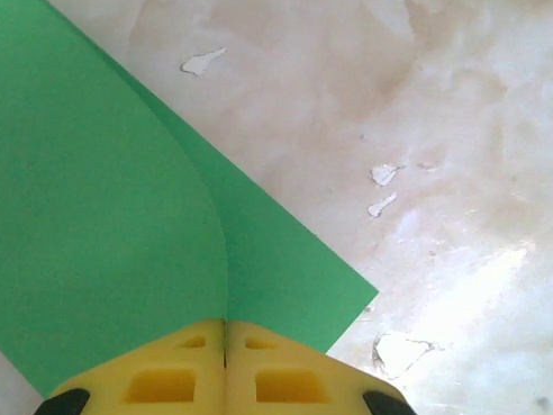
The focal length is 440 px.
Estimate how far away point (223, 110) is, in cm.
15.1
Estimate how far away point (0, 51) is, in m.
0.156
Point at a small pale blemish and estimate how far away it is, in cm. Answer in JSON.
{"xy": [196, 66], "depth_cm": 15.3}
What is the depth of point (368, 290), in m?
0.141
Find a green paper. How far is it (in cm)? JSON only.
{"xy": [85, 226], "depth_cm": 14.7}
